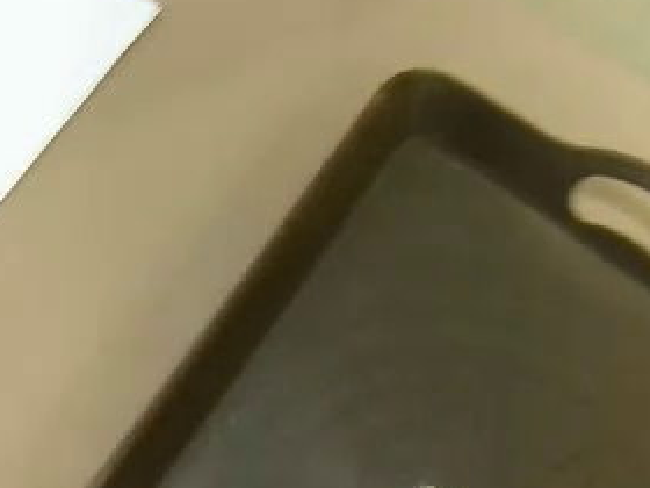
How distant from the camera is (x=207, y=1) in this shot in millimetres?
416

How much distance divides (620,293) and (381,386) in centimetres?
12.6

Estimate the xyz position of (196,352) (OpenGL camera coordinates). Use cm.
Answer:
(-5.0, -4.2, -32.4)

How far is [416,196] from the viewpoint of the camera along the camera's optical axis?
38.7 centimetres

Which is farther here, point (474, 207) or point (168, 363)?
point (474, 207)

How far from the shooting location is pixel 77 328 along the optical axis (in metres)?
0.350

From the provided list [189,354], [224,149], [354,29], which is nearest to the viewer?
[189,354]

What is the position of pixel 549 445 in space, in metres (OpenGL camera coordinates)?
(0.101, -0.087, -0.355)

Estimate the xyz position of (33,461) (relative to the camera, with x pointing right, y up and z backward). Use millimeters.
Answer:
(-120, -92, -328)

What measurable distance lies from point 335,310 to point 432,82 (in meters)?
0.114

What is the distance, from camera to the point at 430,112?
38.8cm

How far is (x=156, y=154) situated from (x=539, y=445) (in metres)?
0.218

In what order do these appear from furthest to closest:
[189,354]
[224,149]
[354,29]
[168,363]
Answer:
[354,29] → [224,149] → [168,363] → [189,354]

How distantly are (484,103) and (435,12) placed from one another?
0.075 m

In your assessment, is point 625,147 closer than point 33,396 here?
No

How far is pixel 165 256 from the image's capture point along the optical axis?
0.367m

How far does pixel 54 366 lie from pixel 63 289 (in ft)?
0.114

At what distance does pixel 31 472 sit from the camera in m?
0.326

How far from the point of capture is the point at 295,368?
1.156ft

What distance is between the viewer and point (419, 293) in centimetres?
37.1

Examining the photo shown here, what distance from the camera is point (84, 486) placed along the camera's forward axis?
1.075 ft

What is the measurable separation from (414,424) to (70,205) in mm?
181

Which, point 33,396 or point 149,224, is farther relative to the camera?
point 149,224
